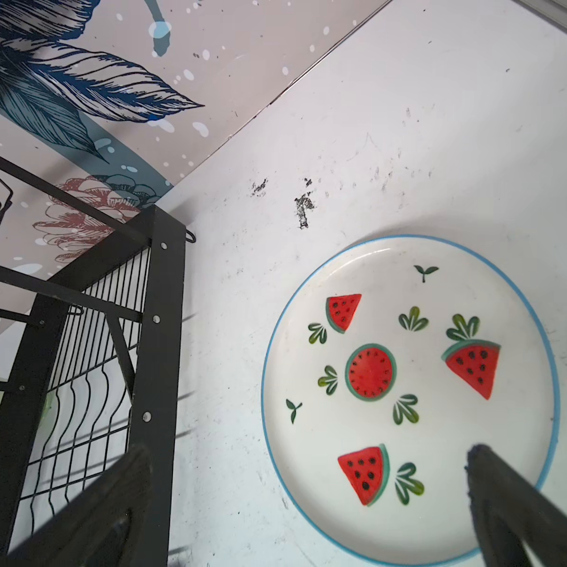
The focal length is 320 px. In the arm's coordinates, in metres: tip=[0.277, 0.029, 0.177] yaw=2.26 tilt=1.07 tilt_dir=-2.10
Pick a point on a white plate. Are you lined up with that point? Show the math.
White plate: pixel (411, 383)
Going straight down, the gripper lands at: (426, 461)
Gap right in the image: about -0.003 m
Gap up in the image: about 0.047 m
Image right, in the arm's axes = (cos(yaw), sin(yaw)) = (cos(2.26), sin(2.26)) = (-0.636, 0.772)
Image up, in the arm's axes = (-sin(yaw), cos(yaw)) = (-0.772, -0.636)
Move = gap right * image right + gap up * image up = -0.003 * (-0.636, 0.772) + 0.047 * (-0.772, -0.636) = (-0.034, -0.032) m
Target = tip + move = (0.277, 0.029) + (-0.034, -0.032) = (0.243, -0.003) m
Length of the move = sqrt((-0.034)^2 + (-0.032)^2) = 0.047 m
Lined up (within 0.02 m)? 0.047 >= 0.02, so no
